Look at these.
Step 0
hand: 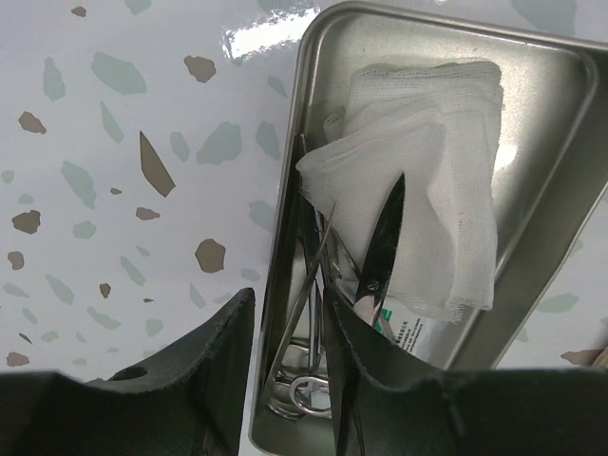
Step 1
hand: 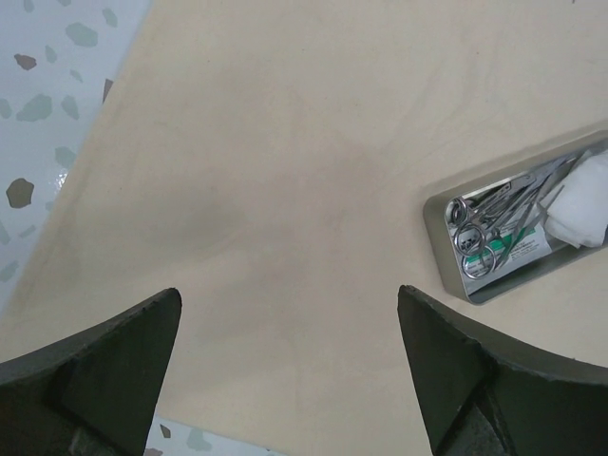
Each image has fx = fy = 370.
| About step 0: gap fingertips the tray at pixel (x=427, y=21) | 10cm |
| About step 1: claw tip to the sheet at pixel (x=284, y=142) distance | 15cm |
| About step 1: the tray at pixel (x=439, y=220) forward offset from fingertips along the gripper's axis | 11cm |
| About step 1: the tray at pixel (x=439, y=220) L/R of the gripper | Right |
